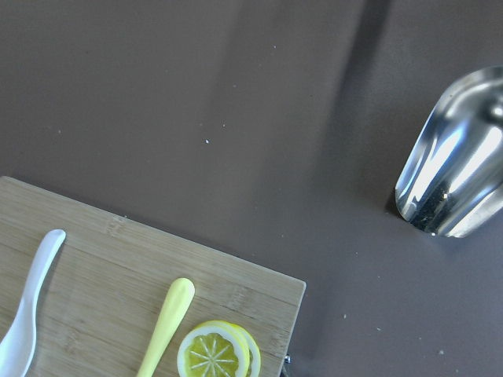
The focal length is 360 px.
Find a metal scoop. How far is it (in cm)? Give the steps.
Location: (449, 188)
Edge pixels: (449, 87), (449, 236)
Size in pixels = 236 - 87 = 149 px
Physical size ~ 12.2 cm
Depth = focal length * physical size / size in pixels = 360 * 12.2 / 149 = 29.5 cm
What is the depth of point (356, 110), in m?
0.34
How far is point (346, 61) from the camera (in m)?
0.35
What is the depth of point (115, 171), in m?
0.37
